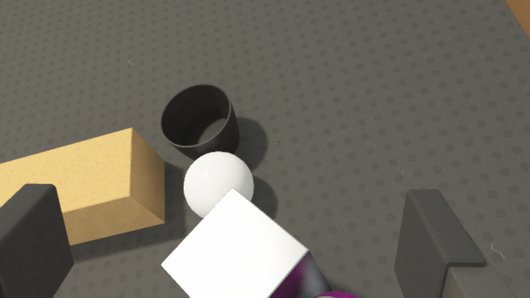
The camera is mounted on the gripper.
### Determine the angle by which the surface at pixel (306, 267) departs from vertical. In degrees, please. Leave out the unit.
0

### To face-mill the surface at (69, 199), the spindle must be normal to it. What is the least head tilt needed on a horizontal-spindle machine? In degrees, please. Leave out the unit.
90

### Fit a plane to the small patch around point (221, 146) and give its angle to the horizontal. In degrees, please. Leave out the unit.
82

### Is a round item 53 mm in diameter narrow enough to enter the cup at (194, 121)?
yes

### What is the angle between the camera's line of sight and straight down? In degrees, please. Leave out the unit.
33

